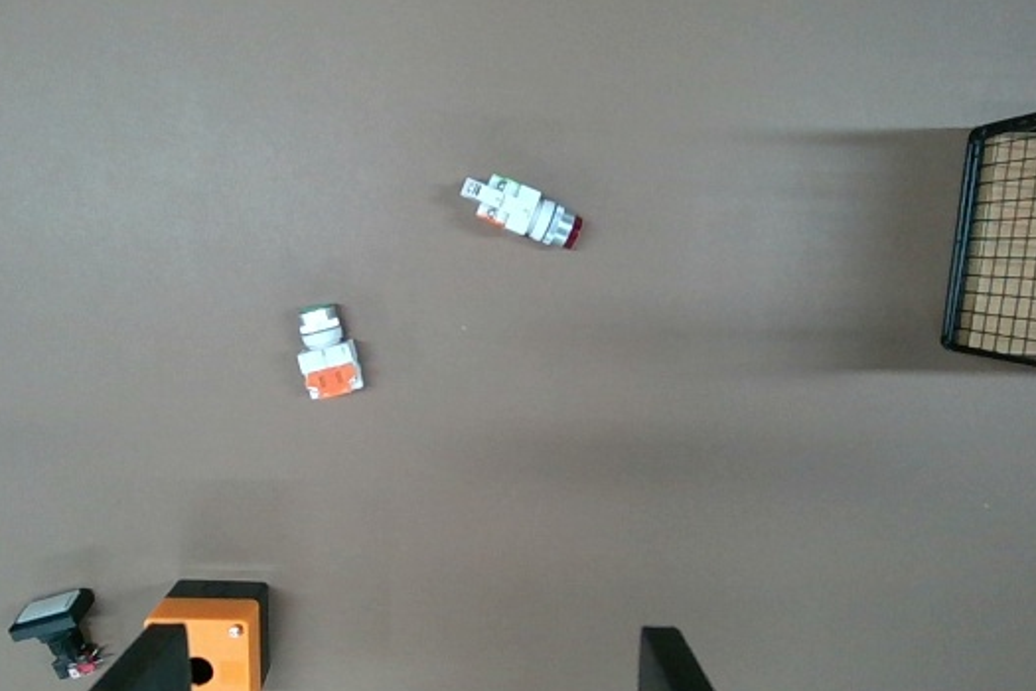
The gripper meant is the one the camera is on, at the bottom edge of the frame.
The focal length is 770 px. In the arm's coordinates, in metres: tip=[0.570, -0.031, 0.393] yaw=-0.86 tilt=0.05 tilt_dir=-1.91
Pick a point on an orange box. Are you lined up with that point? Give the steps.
Orange box: pixel (214, 646)
Spot straight below the gripper: (435, 394)
Error right in the picture ≈ -0.154 m
Error up in the picture ≈ -0.163 m
Picture right, in the arm's axes = (cos(yaw), sin(yaw)) = (cos(-0.86), sin(-0.86)) = (0.652, -0.758)
Picture up, in the arm's axes = (-sin(yaw), cos(yaw)) = (0.758, 0.652)
Move = error right · picture right + error up · picture up = -0.154 · (0.652, -0.758) + (-0.163) · (0.758, 0.652) = (-0.224, 0.010) m
New position = tip + move = (0.570, -0.031) + (-0.224, 0.010) = (0.346, -0.021) m
Distance to move = √((-0.224)² + 0.010²) = 0.224 m
Lined up (within 0.02 m)? 0.224 ≥ 0.02, so no
